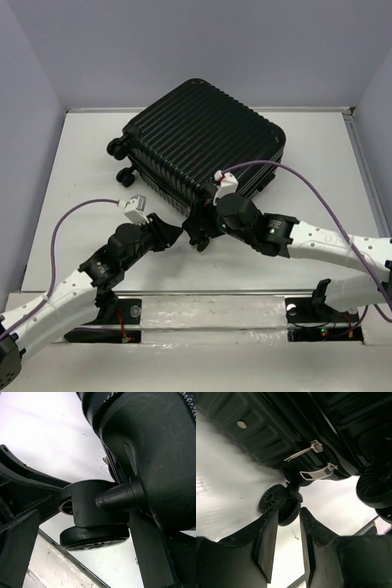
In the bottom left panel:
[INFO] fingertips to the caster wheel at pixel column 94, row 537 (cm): 4.3
